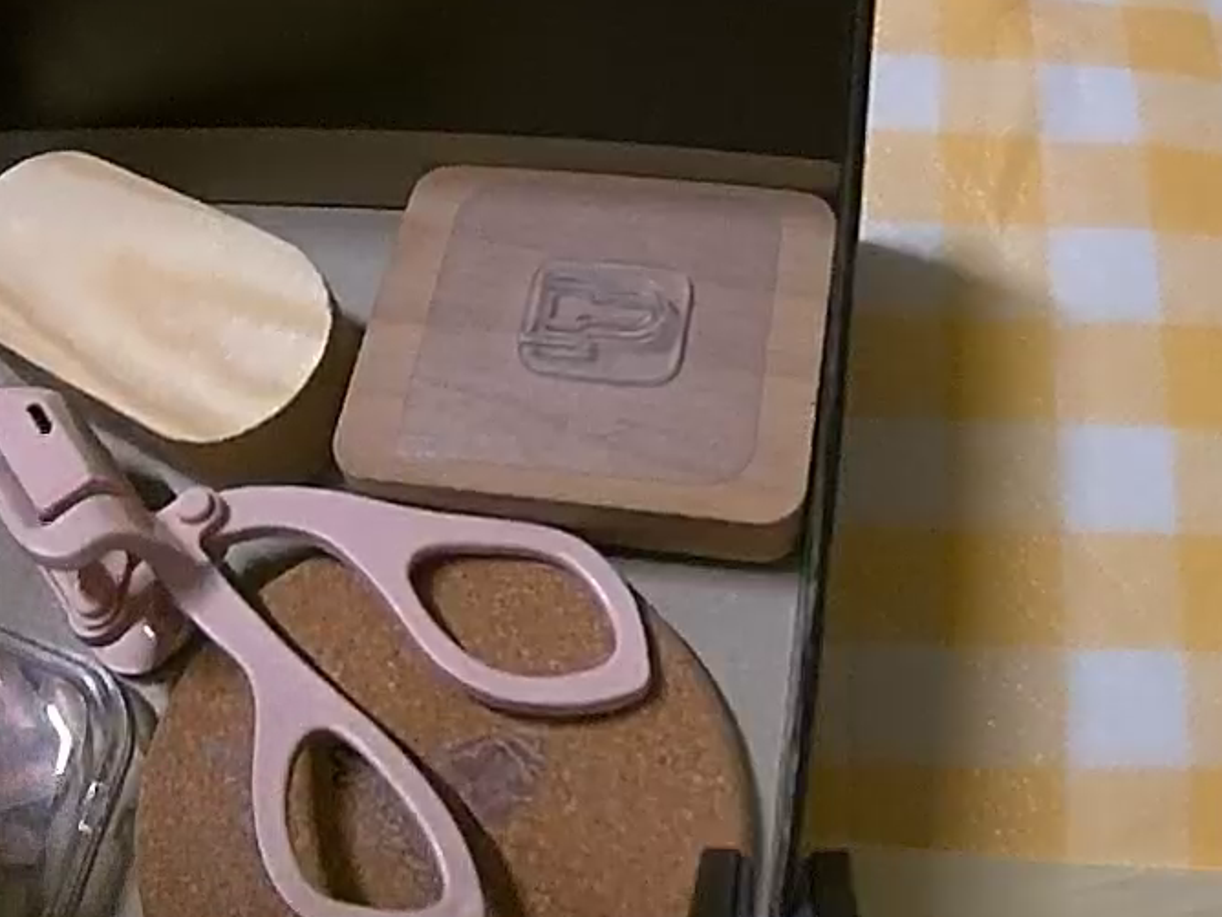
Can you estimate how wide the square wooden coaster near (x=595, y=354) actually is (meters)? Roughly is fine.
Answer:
0.07 m
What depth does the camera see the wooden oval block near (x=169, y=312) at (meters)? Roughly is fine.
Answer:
0.21 m
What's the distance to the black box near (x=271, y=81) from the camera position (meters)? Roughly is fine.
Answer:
0.21 m
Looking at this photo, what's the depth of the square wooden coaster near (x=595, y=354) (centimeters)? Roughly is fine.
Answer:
21 cm
